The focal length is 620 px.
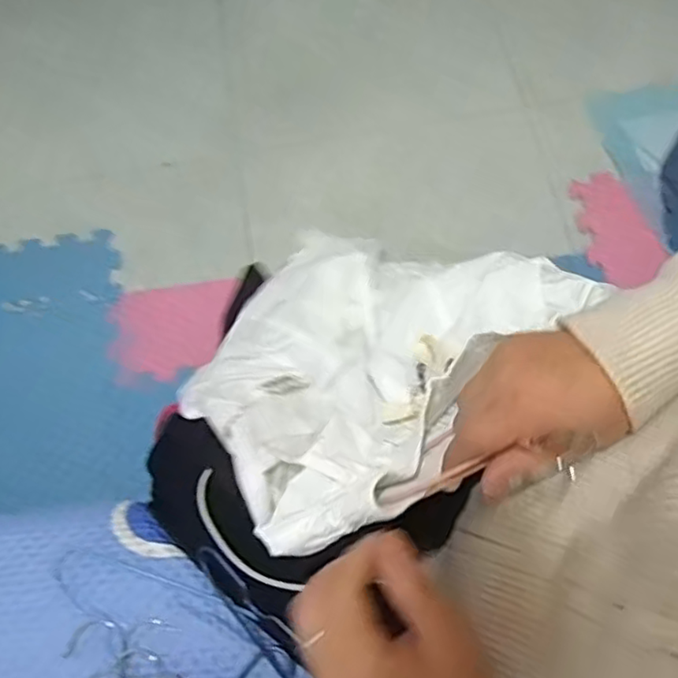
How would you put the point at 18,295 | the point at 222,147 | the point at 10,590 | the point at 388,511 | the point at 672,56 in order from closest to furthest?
1. the point at 388,511
2. the point at 10,590
3. the point at 18,295
4. the point at 222,147
5. the point at 672,56

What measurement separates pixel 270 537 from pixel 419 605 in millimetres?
114

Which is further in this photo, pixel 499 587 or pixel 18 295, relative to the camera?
pixel 18 295

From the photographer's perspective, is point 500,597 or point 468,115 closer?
point 500,597

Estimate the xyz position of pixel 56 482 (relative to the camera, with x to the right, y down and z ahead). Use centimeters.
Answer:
(-45.6, 23.0, 100.3)

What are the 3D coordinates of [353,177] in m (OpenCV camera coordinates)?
(0.030, -0.331, 1.260)

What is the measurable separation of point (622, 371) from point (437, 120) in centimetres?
110.2

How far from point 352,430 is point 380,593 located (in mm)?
146

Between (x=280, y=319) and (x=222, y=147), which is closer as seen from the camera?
(x=280, y=319)

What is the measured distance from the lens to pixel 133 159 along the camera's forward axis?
3.966 feet

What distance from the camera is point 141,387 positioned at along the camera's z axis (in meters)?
1.072

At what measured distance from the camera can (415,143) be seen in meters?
1.288

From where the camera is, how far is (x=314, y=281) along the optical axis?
24.02 inches

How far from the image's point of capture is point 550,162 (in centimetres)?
128.0

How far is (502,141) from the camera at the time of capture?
129.6 centimetres

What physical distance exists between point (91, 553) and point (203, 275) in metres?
0.663

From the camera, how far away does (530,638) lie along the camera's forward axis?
0.353m

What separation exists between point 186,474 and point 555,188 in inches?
40.67

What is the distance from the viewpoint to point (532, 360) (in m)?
0.342

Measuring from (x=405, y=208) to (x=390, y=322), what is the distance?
749mm

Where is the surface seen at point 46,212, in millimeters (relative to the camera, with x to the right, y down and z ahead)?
(-559, -243, 1167)

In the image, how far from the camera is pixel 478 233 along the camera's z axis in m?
1.257

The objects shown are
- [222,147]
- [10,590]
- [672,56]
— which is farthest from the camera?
[672,56]
